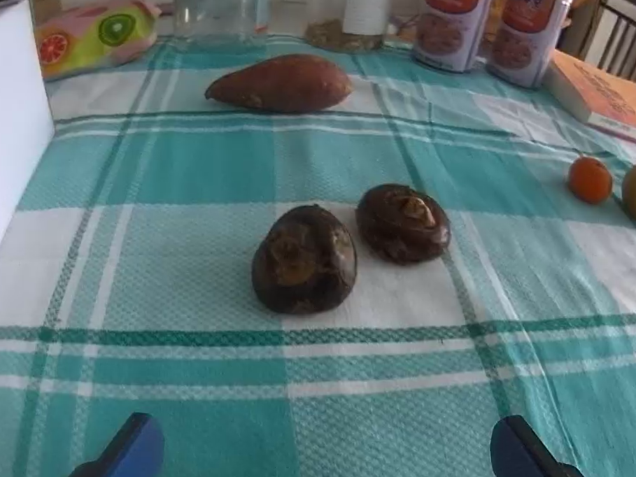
(1) To blur out the small orange @ (589, 181) for privacy, which half of the image can stay sharp, right or left?
Solution: Left.
(2) With col = int(2 * x / width), which index would the small orange @ (589, 181) get, column 0 or column 1?
Solution: Column 1.
(3) Suppose a haze effect is added that grows stronger toward the top of the picture; which of the dark fruit @ (305, 266) or the small orange @ (589, 181) looks hazier?
Solution: The small orange.
